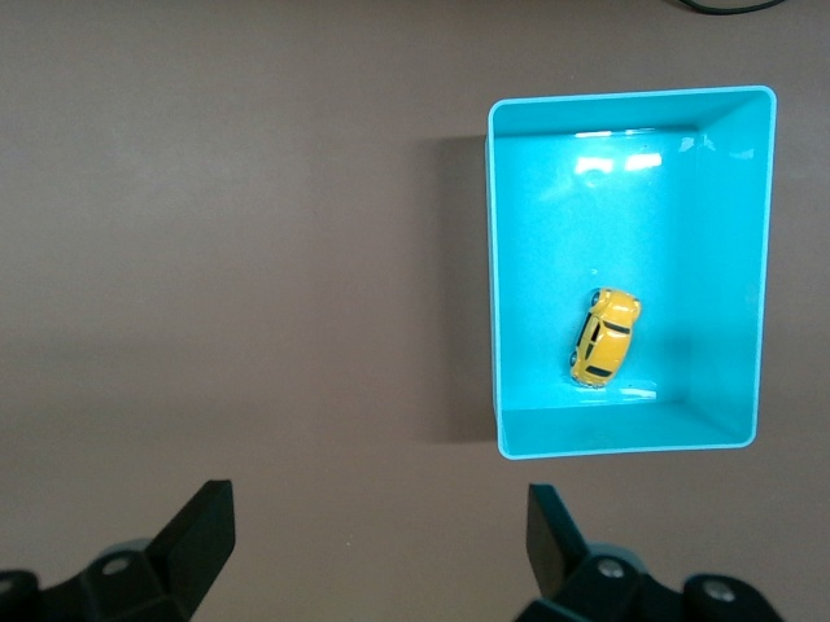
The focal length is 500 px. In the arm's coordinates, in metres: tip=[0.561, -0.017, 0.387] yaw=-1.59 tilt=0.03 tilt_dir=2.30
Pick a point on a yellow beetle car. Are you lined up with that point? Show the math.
Yellow beetle car: pixel (598, 357)
Spot straight below the gripper: (411, 319)
Offset right in the picture ≈ 0.196 m
Offset up in the picture ≈ -0.036 m
Picture right, in the arm's axes = (cos(yaw), sin(yaw)) = (cos(-1.59), sin(-1.59)) = (-0.019, -1.000)
Picture up, in the arm's axes = (-sin(yaw), cos(yaw)) = (1.000, -0.019)
Move = offset right * picture right + offset up * picture up = 0.196 * (-0.019, -1.000) + (-0.036) * (1.000, -0.019) = (-0.040, -0.195) m
New position = tip + move = (0.561, -0.017) + (-0.040, -0.195) = (0.521, -0.212) m
Distance to move = sqrt((-0.040)^2 + (-0.195)^2) = 0.199 m
Lined up (within 0.02 m)? 0.199 >= 0.02, so no
